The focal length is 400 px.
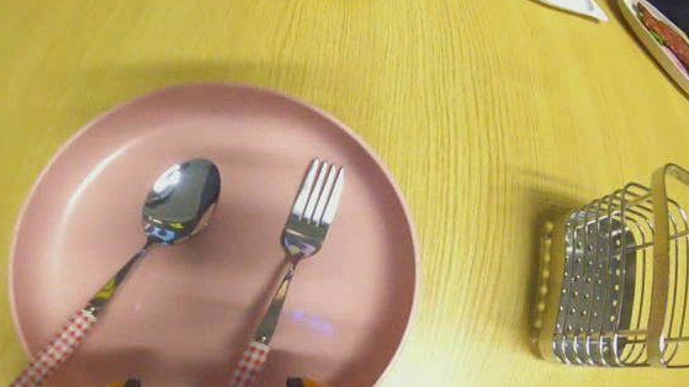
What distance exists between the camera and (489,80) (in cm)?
27.6

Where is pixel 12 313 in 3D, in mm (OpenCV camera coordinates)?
(-155, 66, 137)

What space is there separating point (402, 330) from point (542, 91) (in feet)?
0.77

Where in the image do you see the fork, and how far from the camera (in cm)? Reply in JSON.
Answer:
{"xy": [266, 325], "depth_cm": 17.5}

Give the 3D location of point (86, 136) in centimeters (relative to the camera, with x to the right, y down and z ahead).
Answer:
(-13.7, -4.0, 18.6)

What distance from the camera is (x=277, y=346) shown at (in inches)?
7.02

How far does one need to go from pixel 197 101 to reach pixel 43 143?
112 millimetres

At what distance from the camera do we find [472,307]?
20.7 cm

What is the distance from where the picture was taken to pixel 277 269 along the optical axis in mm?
196

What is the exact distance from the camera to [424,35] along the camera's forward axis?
0.28 meters

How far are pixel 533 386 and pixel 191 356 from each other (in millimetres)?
194

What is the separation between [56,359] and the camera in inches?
5.25

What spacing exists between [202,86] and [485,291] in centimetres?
20.0

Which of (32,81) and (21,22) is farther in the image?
(21,22)

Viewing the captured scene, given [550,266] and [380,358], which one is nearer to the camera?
[380,358]

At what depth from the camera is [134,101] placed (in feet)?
0.64

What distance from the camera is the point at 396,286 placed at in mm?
190

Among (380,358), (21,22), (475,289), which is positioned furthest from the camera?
(21,22)
